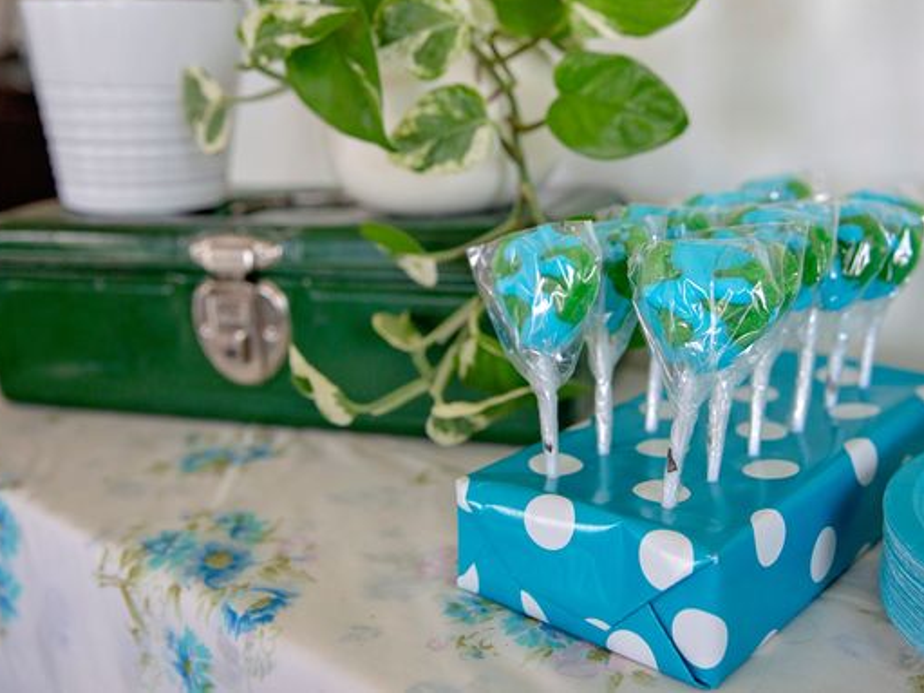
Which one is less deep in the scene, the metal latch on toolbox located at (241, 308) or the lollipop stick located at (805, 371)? The lollipop stick
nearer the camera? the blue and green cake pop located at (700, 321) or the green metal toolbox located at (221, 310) The blue and green cake pop
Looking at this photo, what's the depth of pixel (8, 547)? 0.604 metres
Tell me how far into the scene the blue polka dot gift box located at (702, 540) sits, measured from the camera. 0.444 metres
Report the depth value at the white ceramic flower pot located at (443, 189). 0.650 metres
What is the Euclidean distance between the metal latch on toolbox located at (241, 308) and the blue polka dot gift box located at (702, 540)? 0.296 metres
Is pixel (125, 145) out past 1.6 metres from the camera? No
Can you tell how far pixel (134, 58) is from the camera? 0.679 metres
